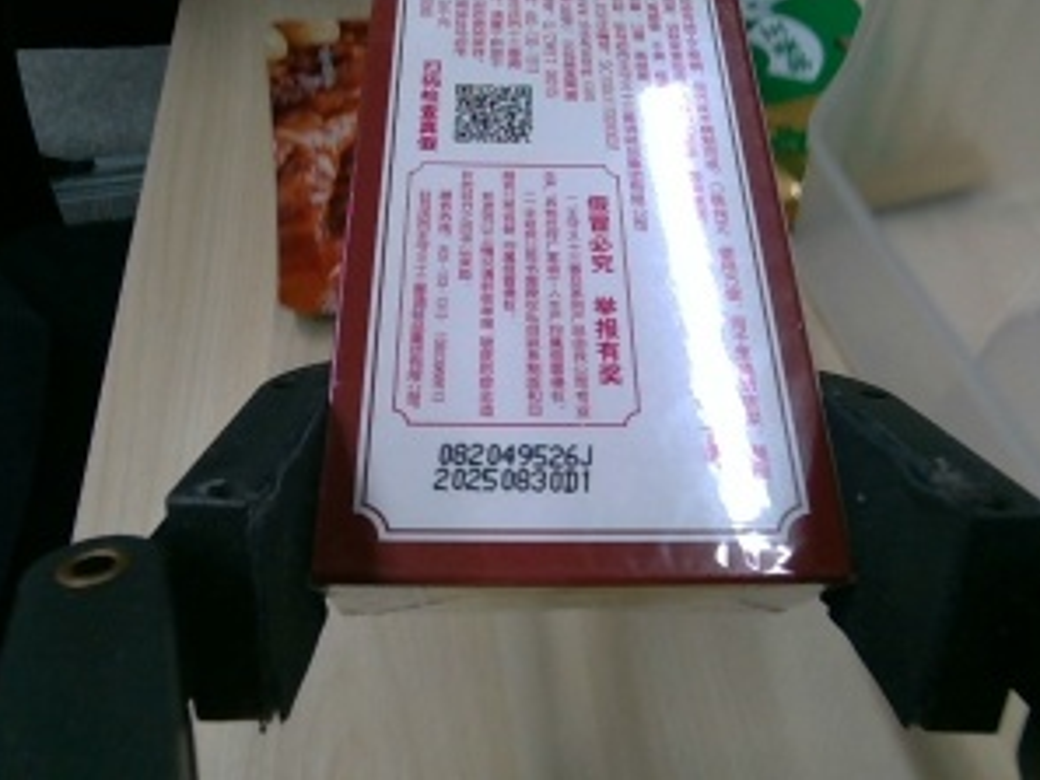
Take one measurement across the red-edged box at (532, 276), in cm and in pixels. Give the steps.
True span ≈ 5.5 cm
Opposite edges: (344, 276), (793, 276)
Span in the image = 793 − 344 = 449 px
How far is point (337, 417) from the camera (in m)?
0.087
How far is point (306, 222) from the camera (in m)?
0.246
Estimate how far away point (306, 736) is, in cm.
16.5
